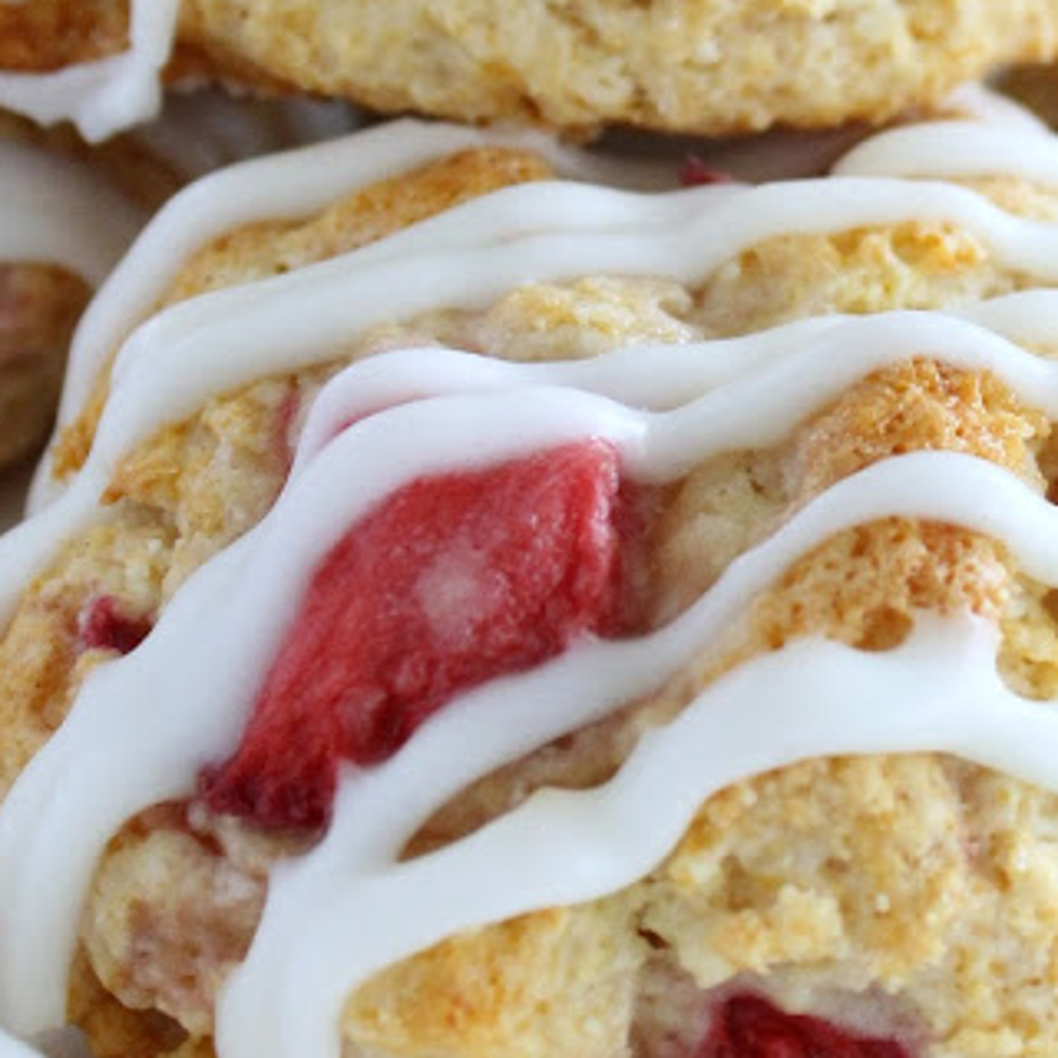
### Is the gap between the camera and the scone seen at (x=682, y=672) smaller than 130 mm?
no

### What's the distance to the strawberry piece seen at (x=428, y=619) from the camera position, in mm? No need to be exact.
Approximately 230 mm.

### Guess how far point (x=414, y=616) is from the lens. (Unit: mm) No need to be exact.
The camera is 230 mm from point (x=414, y=616).

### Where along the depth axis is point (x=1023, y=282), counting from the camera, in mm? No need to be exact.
It's about 254 mm away.

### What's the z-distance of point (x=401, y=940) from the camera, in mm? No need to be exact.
224 mm.

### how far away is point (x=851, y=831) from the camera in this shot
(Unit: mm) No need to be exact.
Point (x=851, y=831) sits about 225 mm away.

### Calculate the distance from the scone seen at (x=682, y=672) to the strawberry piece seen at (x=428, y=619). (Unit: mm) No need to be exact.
Around 13 mm.

